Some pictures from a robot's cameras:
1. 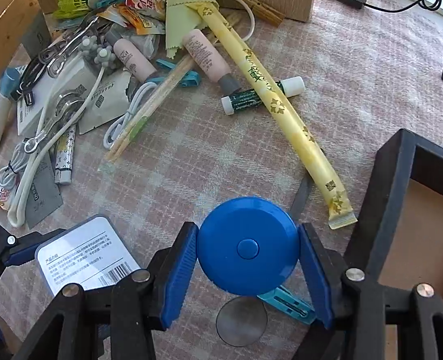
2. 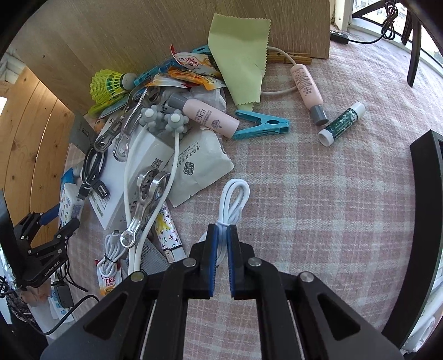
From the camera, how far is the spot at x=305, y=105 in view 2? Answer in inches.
Approx. 5.6 inches.

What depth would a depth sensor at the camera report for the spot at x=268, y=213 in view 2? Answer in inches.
Approx. 5.7 inches.

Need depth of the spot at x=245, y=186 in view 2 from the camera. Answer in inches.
Approx. 5.1 inches.

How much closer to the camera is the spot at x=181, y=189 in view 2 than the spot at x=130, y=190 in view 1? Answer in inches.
1.8 inches.

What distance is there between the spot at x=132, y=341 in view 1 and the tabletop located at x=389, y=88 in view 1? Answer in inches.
Approx. 10.1 inches.

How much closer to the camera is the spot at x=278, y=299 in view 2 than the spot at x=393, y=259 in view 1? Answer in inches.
3.9 inches.

